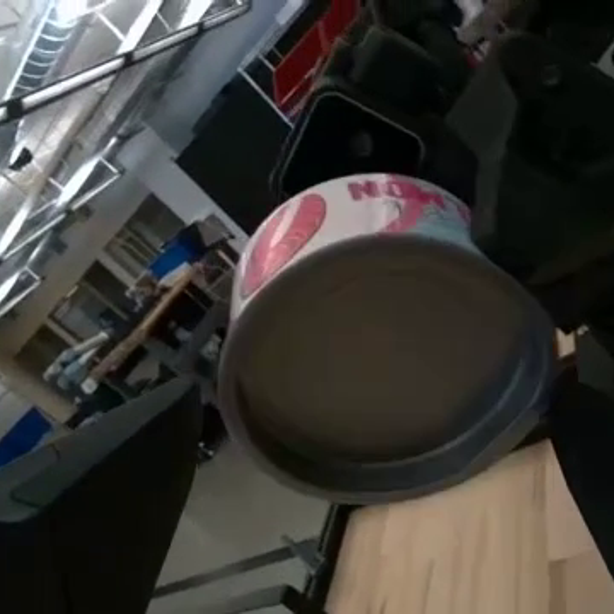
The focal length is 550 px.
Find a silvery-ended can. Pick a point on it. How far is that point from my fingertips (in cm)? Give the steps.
Where the fingertips would meet: pixel (389, 410), depth: about 11.0 cm
Silvery-ended can: pixel (389, 352), depth: about 10.3 cm
Forward = object depth - fingertip depth = 10.3 - 11.0 = -0.7 cm
Right of the fingertips: about -0.1 cm
Down from the fingertips: about -1.2 cm
Total distance = sqrt(forward^2 + right^2 + down^2) = sqrt((-0.7)^2 + (-0.1)^2 + (-1.2)^2) = 1.4 cm
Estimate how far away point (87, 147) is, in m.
5.036
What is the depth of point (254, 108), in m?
4.164
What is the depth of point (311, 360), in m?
0.103
